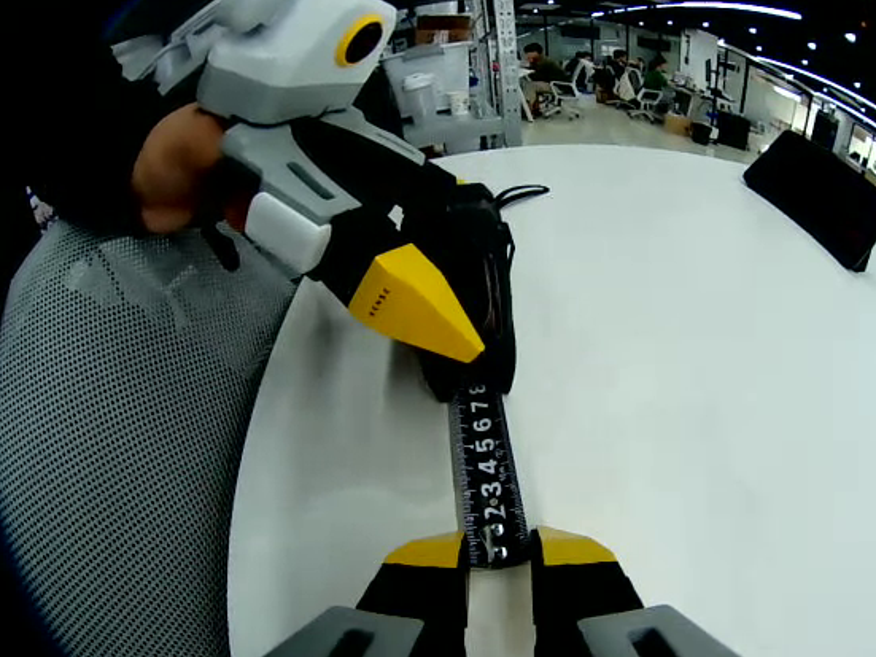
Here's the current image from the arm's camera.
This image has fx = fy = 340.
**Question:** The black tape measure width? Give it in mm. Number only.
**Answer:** 24

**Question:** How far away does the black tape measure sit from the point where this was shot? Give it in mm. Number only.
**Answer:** 114

